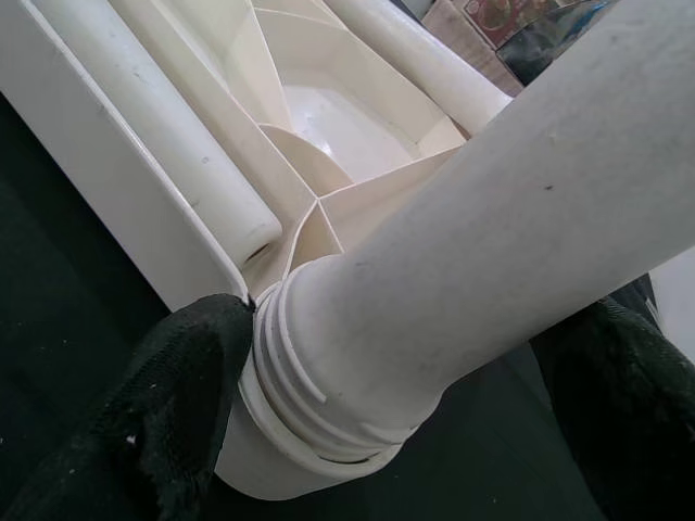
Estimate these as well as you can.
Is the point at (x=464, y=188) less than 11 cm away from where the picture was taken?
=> yes
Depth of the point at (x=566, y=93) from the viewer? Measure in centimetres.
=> approximately 6.1 cm
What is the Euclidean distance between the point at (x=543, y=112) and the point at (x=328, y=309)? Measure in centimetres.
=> approximately 4.7 cm
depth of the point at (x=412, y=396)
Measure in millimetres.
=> approximately 79 mm
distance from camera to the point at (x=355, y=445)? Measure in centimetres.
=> approximately 8.3 cm
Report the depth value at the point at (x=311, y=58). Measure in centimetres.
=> approximately 30.3 cm
